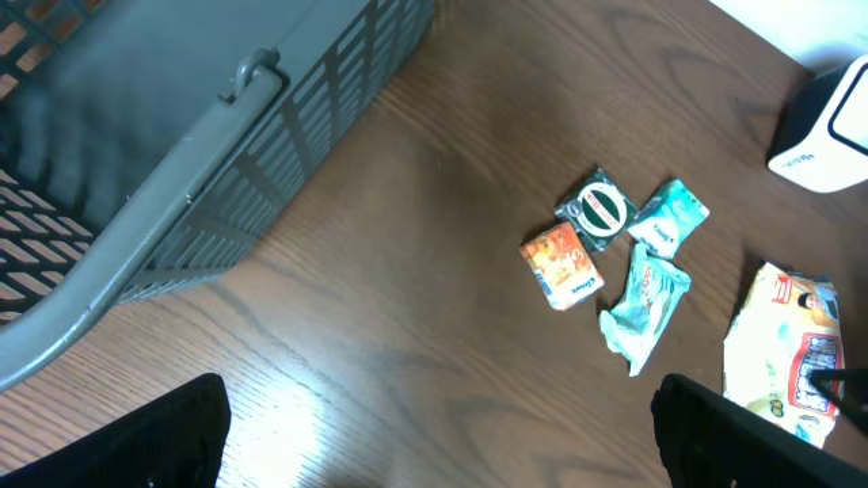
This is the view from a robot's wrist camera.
With 50 cm more along my pointing direction, would I still be short of the package at column 556, row 255? True or false? False.
What distance lies between the basket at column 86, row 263 and the tips of the gripper? About 12.6 cm.
Measure the sideways offset of the package at column 556, row 255 from the jaws. 11.7 cm to the right.
